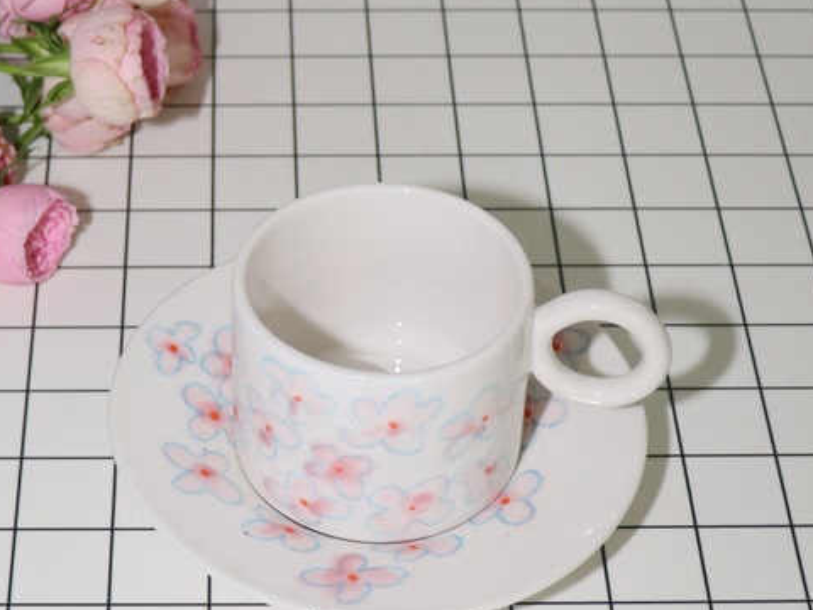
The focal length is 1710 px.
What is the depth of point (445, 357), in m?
0.671
